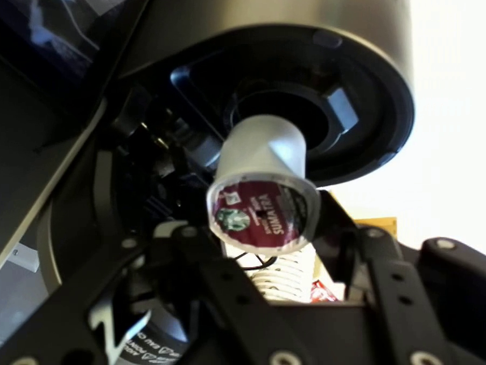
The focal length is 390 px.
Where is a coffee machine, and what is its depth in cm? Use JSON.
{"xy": [283, 1], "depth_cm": 15.5}
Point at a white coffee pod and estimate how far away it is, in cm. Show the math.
Pixel: (259, 214)
Edges: (248, 252), (289, 122)
Size in the image = √((289 − 248)² + (252 − 122)²) = 136 px
True size ≈ 6.0 cm
Distance from the camera = focal length × true size ÷ size in the image = 390 × 6.0 ÷ 136 = 17.2 cm
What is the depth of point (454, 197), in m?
0.678
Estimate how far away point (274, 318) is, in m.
0.079
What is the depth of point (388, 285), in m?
0.092
